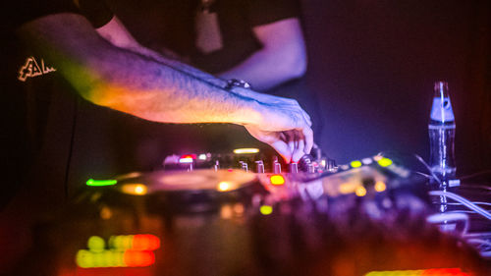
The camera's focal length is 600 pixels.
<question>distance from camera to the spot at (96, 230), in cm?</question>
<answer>~71.2 cm.</answer>
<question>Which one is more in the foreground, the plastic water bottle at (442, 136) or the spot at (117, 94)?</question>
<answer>The spot at (117, 94).</answer>
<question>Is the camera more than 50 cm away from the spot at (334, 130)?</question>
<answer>Yes.</answer>
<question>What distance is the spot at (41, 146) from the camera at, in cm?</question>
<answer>~100.6 cm.</answer>
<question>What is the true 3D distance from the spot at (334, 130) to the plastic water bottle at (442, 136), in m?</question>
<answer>~0.229 m.</answer>
